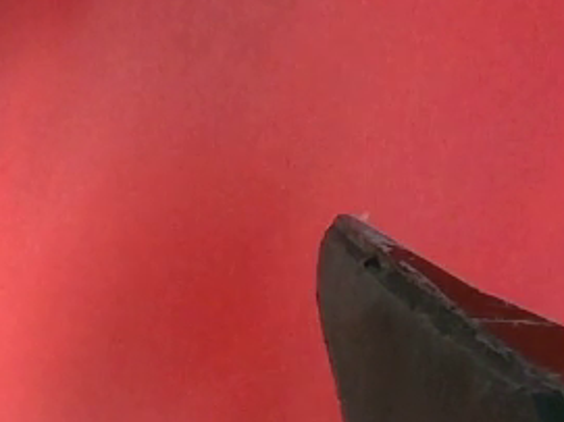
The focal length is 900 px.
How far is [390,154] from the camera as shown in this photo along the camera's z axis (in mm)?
248

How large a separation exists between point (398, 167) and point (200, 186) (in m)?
0.054

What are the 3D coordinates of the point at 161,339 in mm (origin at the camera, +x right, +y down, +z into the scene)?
(-34, 35, 251)

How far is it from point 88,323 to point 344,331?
0.114 meters

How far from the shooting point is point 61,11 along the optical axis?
0.189 m

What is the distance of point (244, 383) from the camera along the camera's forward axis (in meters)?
0.269

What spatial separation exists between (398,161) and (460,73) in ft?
0.089

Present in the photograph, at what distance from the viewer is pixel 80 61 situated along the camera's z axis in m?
0.199

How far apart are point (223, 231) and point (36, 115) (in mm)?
63

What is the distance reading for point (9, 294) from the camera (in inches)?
8.82

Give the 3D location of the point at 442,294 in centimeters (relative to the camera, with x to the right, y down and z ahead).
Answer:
(1.8, 1.0, 11.5)

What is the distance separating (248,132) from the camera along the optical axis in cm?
22.9

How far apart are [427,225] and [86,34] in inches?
4.46

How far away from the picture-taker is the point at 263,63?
0.726 ft

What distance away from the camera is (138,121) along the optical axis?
21.5 cm

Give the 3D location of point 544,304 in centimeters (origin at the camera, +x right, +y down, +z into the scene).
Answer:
(7.4, 2.7, 29.5)

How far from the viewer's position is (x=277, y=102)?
0.750ft
